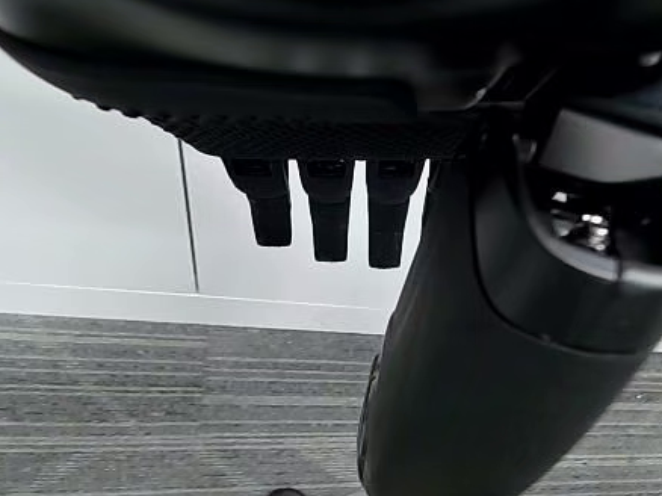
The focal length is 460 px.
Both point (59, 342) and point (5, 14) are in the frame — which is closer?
point (5, 14)

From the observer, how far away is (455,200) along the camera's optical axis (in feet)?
0.198

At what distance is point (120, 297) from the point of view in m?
0.550

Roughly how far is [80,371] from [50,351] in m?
0.043

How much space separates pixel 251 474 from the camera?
0.547 m

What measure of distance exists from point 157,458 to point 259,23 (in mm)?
585

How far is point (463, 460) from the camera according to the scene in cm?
7.7

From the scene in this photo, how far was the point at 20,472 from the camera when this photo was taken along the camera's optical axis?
0.511 metres

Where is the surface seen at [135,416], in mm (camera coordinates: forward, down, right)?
(554, 196, -227)

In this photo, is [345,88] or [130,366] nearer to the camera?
[345,88]

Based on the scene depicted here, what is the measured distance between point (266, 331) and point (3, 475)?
311 millimetres

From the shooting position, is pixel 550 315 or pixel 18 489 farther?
pixel 18 489

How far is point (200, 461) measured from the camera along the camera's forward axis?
0.544m

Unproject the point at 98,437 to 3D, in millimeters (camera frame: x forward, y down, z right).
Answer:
(538, 214, -260)

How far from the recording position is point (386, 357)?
0.081 metres

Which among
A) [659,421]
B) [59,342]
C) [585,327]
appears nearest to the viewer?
[585,327]

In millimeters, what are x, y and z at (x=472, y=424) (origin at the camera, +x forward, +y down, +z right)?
(70, 28, 22)

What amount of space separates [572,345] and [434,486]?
1.83 inches

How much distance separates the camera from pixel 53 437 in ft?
1.743

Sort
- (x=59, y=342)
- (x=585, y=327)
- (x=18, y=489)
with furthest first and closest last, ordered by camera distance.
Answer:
(x=59, y=342), (x=18, y=489), (x=585, y=327)

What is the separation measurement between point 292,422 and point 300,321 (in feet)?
0.416

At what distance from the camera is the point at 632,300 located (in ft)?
0.163

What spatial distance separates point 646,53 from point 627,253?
0.89 inches
